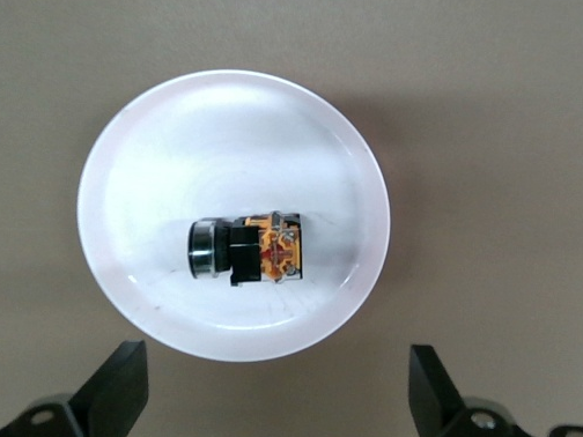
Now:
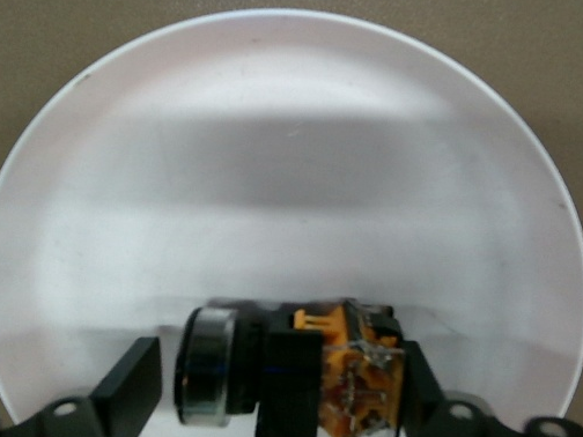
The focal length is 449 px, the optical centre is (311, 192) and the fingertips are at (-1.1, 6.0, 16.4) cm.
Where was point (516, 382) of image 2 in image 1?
[366, 247]
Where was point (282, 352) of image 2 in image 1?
[239, 236]
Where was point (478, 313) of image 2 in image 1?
[343, 212]
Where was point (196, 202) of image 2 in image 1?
[186, 167]
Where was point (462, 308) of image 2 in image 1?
[334, 210]
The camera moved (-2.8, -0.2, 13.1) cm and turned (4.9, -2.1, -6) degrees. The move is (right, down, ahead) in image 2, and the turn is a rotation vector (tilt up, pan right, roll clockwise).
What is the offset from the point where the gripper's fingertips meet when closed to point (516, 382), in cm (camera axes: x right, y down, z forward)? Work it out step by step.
In image 1: (366, 247)
Lens distortion: small
With the camera's turn undone = (366, 247) rotated by (-4.9, 2.1, 6) degrees = (375, 293)
Shift in x = 375 - 516 = -141 px
Pixels from centre = 375 - 311 = 64 px
Depth = (focal length × move right - pixels from centre × move ahead) / shift = (449 × (-2.8) - 64 × 13.1) / (-141) = (-1257.2 - 838.4) / (-141) = -2095.6 / (-141) = 14.9 cm
Right of the camera = (x - centre x) × depth / focal length = (516 - 311) × 14.9 / 449 = 6.8 cm
Down from the camera = (y - centre y) × depth / focal length = (382 - 192) × 14.9 / 449 = 6.3 cm
Offset = (right, down, depth) - fingertips = (6.8, 6.3, 14.9) - (-1.1, 6.0, 16.4) = (7.9, 0.3, -1.5) cm
Between the fingers? no
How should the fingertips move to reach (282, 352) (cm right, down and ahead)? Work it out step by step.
In image 1: (239, 236)
Lens distortion: small
With the camera's turn undone = (239, 236) rotated by (-4.9, 2.1, 6) degrees = (249, 268)
Shift in y = 268 - 352 = -84 px
Pixels from centre = 268 - 192 = 76 px
Depth = (focal length × move down - pixels from centre × move ahead) / shift = (449 × (-0.2) - 76 × 13.1) / (-84) = (-89.8 - 995.6) / (-84) = -1085.4 / (-84) = 12.9 cm
Right of the camera = (x - centre x) × depth / focal length = (282 - 311) × 12.9 / 449 = -0.8 cm
Down from the camera = (y - centre y) × depth / focal length = (352 - 192) × 12.9 / 449 = 4.6 cm
Offset = (right, down, depth) - fingertips = (-0.8, 4.6, 12.9) - (-1.1, 6.0, 16.4) = (0.3, -1.4, -3.5) cm
Between the fingers? maybe
